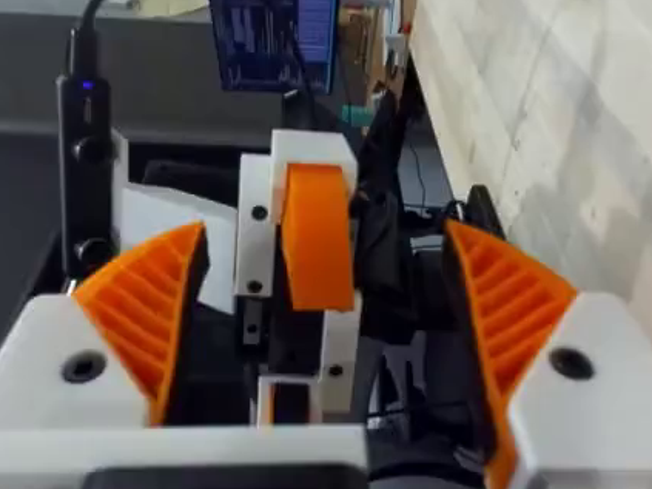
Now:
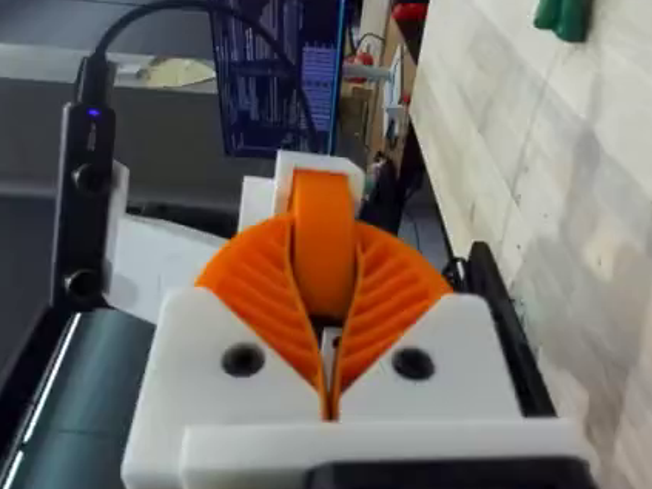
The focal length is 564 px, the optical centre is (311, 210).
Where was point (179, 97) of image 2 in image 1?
[172, 28]
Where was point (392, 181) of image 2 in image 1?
[392, 115]
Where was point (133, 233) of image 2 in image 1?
[137, 203]
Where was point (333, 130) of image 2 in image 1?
[332, 61]
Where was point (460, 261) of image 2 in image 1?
[459, 204]
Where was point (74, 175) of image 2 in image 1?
[75, 148]
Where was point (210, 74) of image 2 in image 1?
[203, 3]
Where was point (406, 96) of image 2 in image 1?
[406, 25]
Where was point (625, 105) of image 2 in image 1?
[625, 59]
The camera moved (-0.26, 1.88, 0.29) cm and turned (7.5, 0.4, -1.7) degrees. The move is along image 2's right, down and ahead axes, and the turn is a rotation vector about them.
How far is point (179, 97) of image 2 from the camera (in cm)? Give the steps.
Same point in image 1: (172, 28)
Lens distortion: small
With the camera's turn undone = (172, 28) rotated by (-7.5, -0.4, 1.7) degrees = (177, 102)
Disparity in y = 102 − 97 = 5 px, too small to triangulate
Estimated depth ≈ 200.7 cm
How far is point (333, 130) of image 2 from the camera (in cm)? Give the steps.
Same point in image 1: (332, 61)
Lens distortion: small
With the camera's turn undone = (332, 61) rotated by (-7.5, -0.4, 1.7) degrees = (331, 138)
Disparity in y = 138 − 130 = 8 px, too small to triangulate
Estimated depth ≈ 122.6 cm
